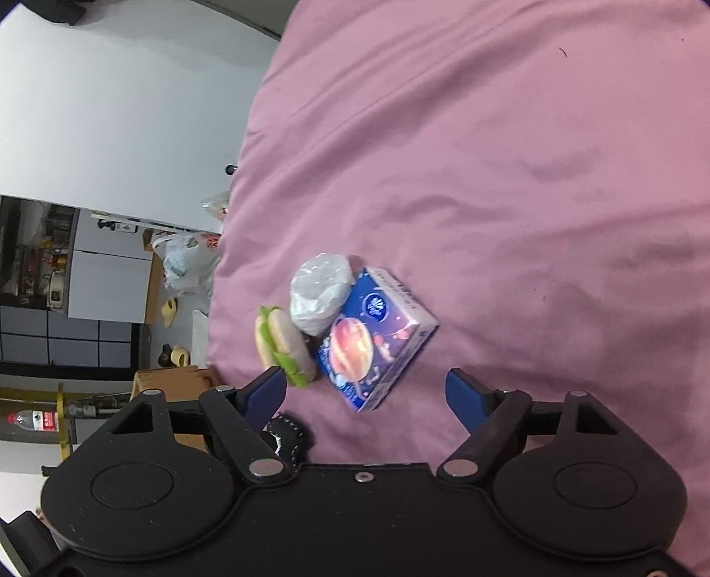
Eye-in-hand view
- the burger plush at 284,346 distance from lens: 18.8 centimetres
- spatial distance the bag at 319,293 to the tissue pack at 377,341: 4.2 centimetres
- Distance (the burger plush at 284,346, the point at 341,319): 3.7 centimetres
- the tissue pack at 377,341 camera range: 16.8 centimetres
